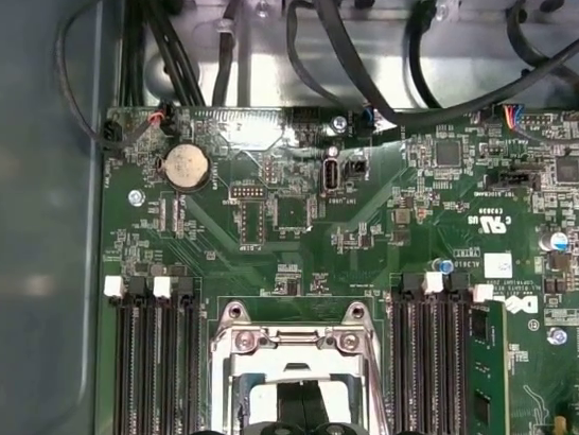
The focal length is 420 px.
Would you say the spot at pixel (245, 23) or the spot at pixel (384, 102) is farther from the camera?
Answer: As for the spot at pixel (245, 23) and the spot at pixel (384, 102), the farther away is the spot at pixel (245, 23).
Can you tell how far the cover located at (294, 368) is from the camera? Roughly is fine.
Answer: Along the camera's viewing axis, the cover located at (294, 368) is 181 millimetres out.
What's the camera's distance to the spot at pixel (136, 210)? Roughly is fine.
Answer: The distance between the camera and the spot at pixel (136, 210) comes out to 193 millimetres.
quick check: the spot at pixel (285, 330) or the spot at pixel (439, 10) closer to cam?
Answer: From the camera's viewpoint, the closer of the spot at pixel (285, 330) and the spot at pixel (439, 10) is the spot at pixel (285, 330).
